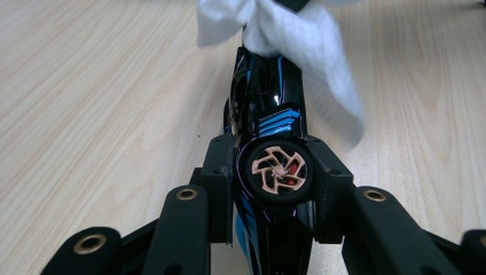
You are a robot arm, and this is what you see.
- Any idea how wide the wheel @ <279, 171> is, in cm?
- approximately 2.2 centimeters
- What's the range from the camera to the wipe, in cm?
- approximately 9.5 centimeters
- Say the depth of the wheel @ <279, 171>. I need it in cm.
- approximately 7.9 centimeters
